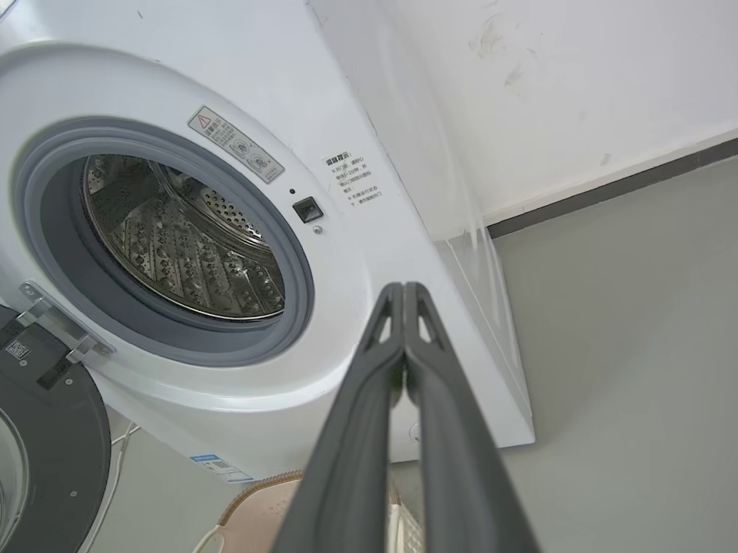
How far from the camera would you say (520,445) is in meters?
0.582

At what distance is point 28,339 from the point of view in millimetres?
501

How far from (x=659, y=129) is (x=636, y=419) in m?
0.651

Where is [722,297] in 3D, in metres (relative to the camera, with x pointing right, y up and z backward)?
(0.586, -0.036, -0.578)

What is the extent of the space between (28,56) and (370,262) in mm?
330

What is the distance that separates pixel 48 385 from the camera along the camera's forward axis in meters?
0.515

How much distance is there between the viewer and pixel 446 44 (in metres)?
0.773

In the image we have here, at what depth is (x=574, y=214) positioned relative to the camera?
3.089 feet

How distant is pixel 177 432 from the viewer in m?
0.665

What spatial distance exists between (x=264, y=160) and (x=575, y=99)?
2.455 feet

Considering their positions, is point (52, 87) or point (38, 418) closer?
point (52, 87)

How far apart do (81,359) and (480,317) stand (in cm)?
55.0

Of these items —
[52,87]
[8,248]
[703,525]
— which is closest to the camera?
[52,87]

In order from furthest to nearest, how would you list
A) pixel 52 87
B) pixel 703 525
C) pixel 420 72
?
1. pixel 420 72
2. pixel 703 525
3. pixel 52 87

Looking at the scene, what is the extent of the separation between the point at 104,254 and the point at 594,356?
782 mm

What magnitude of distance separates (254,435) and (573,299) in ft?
2.109

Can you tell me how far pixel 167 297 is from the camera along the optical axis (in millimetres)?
625

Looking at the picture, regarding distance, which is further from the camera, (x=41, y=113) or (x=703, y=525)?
(x=703, y=525)

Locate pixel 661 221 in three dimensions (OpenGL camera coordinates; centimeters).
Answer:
(63.0, 11.9, -76.7)

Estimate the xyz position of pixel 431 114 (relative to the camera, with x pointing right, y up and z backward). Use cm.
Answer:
(11.0, 28.8, -66.2)

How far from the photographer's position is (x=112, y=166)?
65.1 centimetres

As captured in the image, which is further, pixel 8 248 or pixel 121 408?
pixel 121 408

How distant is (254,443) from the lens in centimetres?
65.6
